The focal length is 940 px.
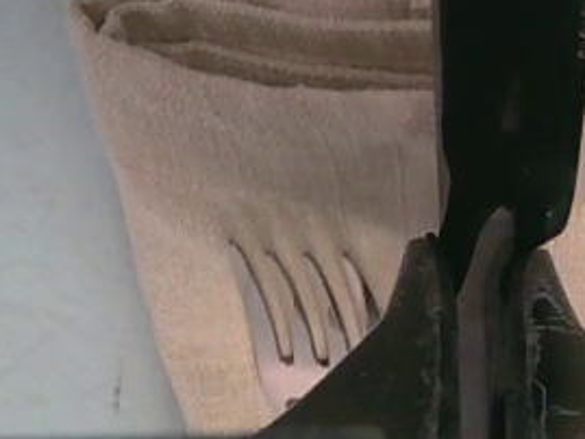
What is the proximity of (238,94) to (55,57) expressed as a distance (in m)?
0.055

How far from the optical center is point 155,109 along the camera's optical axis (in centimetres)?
15.1

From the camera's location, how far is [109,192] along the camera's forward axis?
199mm

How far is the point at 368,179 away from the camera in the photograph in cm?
14.6

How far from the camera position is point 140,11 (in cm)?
15.6

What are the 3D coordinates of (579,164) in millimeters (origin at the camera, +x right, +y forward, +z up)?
(42, 132, 8)

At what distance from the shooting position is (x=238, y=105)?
144mm

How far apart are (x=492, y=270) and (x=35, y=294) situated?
0.125 m

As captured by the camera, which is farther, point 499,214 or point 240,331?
point 240,331

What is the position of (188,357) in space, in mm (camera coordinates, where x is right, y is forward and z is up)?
(-19, 196, -27)

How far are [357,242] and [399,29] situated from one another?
36 millimetres

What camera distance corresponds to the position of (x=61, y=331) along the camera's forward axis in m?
0.226

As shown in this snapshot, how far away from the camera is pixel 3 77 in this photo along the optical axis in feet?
0.621

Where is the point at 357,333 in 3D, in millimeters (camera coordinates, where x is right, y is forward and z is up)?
(12, 173, -21)

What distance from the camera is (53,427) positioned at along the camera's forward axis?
0.246 meters

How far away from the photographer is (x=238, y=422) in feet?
0.685

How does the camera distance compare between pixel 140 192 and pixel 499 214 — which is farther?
pixel 140 192

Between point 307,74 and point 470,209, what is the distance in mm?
34

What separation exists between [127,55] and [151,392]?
0.104 m
